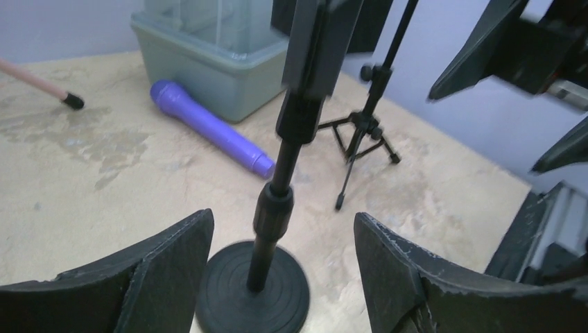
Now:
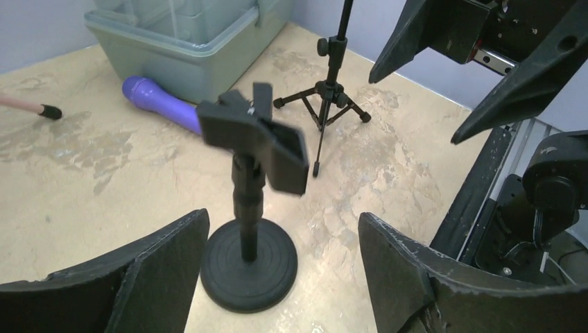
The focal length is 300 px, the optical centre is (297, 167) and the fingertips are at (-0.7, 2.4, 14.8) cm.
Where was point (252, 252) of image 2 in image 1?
[261, 281]
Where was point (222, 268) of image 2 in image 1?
[221, 295]
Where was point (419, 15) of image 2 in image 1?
[494, 34]
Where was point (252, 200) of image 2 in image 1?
[281, 207]
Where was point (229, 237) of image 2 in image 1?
[236, 259]
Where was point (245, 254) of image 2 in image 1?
[251, 282]
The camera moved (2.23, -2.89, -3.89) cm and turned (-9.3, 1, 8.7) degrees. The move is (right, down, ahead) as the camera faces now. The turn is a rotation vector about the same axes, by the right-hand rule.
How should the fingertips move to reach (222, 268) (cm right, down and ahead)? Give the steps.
In image 1: (221, 295)
Lens distortion: small
Corrected for the turn = (221, 295) rotated by (9.3, -1, -8.7) degrees = (235, 251)
Shift in y = 251 - 268 = -17 px
Pixels from centre = 251 - 167 = 84 px
Depth = (focal length * move down - pixels from centre * move ahead) / shift = (300 * (-2.89) - 84 * (-3.89)) / (-17) = (-867 - (-326.76)) / (-17) = -540.24 / (-17) = 31.8 cm
Right of the camera ~ -8.1 cm
Down from the camera ~ 10.8 cm
Offset = (right, down, depth) - fingertips = (-8.1, 10.8, 31.8) - (-0.7, 2.4, 14.8) = (-7.4, 8.4, 17.0) cm
Between the fingers? no
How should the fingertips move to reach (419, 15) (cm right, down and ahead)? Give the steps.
In image 1: (494, 34)
Lens distortion: small
Corrected for the turn = (494, 34) rotated by (9.3, -1, -8.7) degrees = (478, -59)
Shift in y = -59 - 15 = -74 px
Pixels from centre = -59 - 167 = -226 px
Depth = (focal length * move down - pixels from centre * move ahead) / shift = (300 * (-2.89) - (-226) * (-3.89)) / (-74) = (-867 - 879.14) / (-74) = -1746.14 / (-74) = 23.6 cm
Right of the camera ~ 9.7 cm
Down from the camera ~ -12.1 cm
Offset = (right, down, depth) - fingertips = (9.7, -12.1, 23.6) - (-0.7, 2.4, 14.8) = (10.4, -14.5, 8.8) cm
Between the fingers? no
